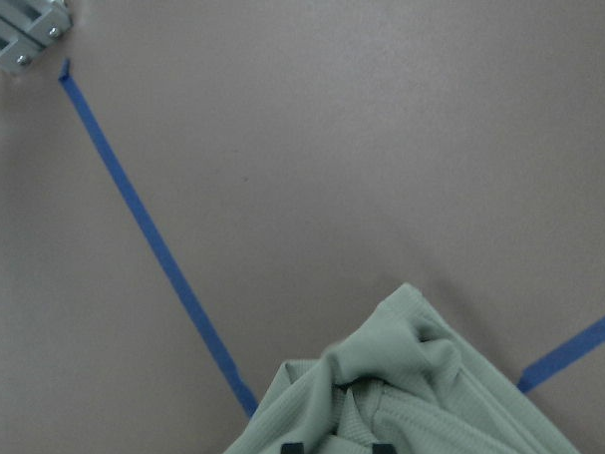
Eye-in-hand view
Depth to the point at [278, 284], please. In centimeters, please. 28.3 centimetres.
Does the point at [483, 216] appear closer to the camera than the point at [146, 277] in this picture? Answer yes or no. Yes.
From where this photo was taken, how far away is the point at [121, 205]? In centimeters, please. 31.9 centimetres.
Depth reading at the point at [214, 90]? In centimeters, please. 31.6 centimetres.
Which one is more distant from the lens: the point at [322, 178] or the point at [56, 188]? The point at [56, 188].
Determine the distance from the point at [278, 284] to the point at [121, 205]. In centimeters, please. 12.8 centimetres.
